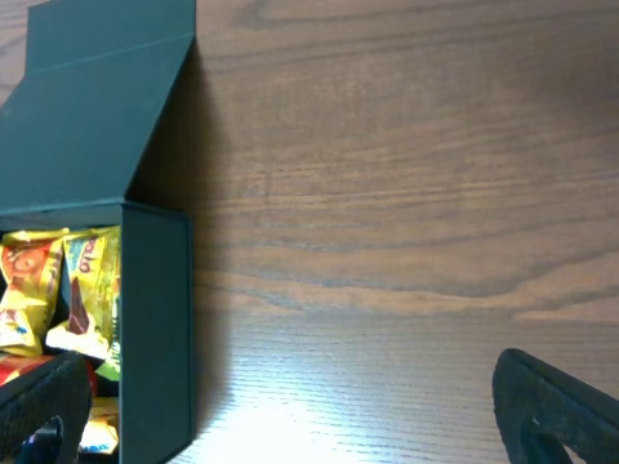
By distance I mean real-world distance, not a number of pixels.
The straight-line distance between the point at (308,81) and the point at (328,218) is 10.9 centimeters.
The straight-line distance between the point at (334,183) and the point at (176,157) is 14.1 centimeters.
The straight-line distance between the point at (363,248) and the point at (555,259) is 12.0 centimeters.
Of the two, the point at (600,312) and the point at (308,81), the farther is the point at (308,81).
